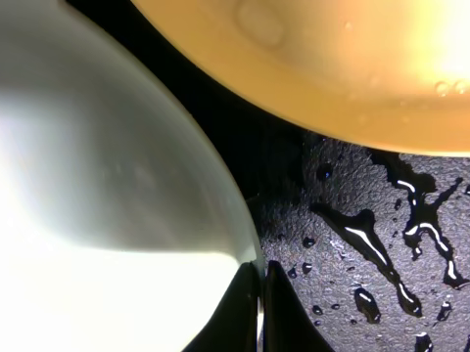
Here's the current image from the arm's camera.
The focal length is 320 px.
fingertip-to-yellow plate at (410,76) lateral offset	right by 0.041m
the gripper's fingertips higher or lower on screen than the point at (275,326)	higher
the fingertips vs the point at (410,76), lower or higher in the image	lower
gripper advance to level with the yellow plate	0.015m
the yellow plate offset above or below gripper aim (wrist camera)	up by 0.060m
